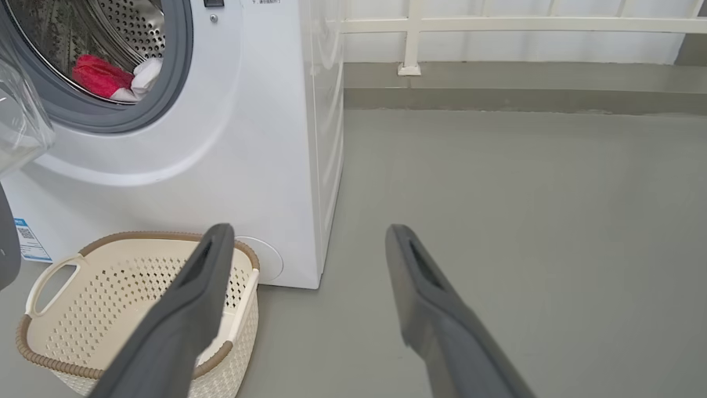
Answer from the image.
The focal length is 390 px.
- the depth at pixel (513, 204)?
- 91 centimetres
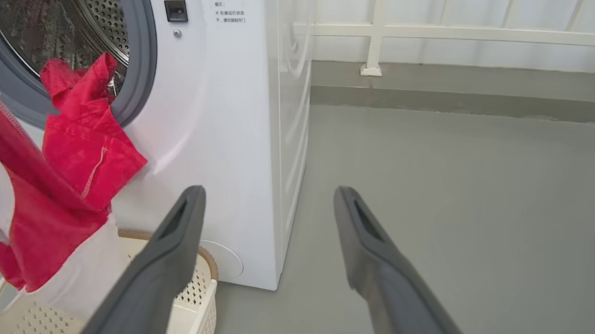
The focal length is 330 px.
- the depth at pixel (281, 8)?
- 36 centimetres
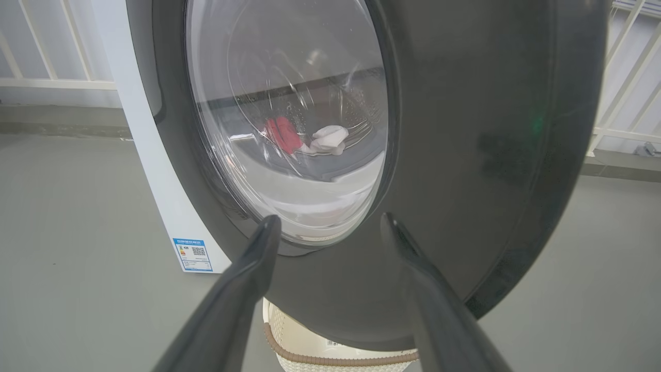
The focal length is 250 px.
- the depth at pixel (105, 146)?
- 122 centimetres
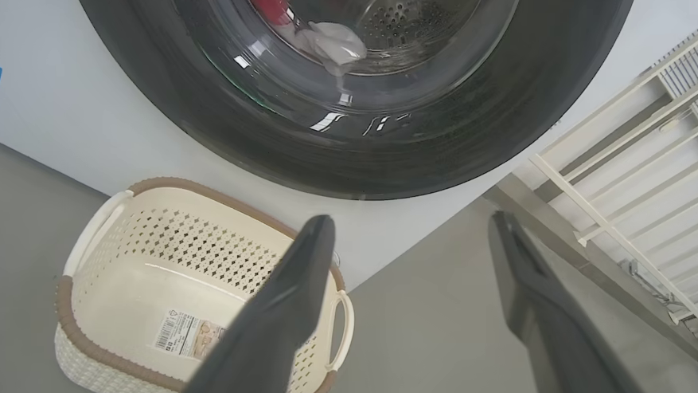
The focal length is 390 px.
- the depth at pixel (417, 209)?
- 55 centimetres
